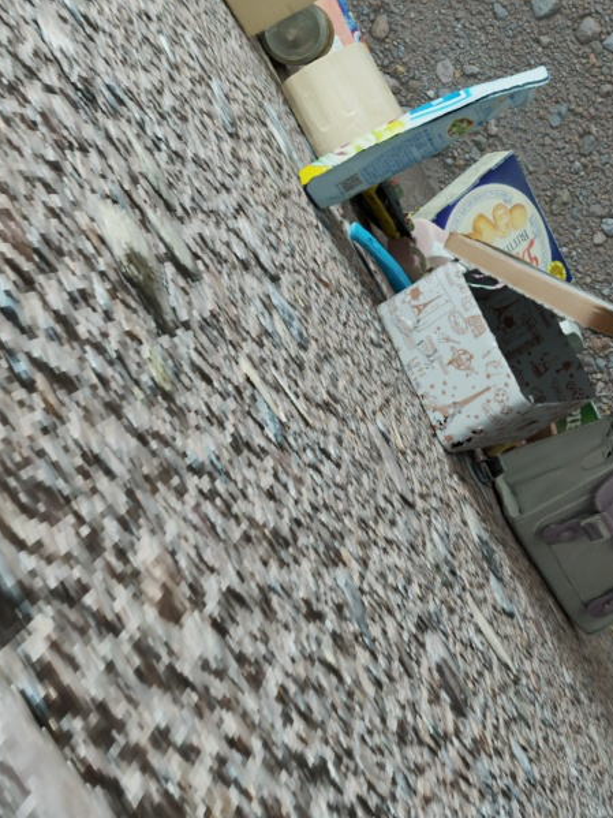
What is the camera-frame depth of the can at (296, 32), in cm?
112.4
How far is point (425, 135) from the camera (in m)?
0.895
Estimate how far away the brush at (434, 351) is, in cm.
105.9
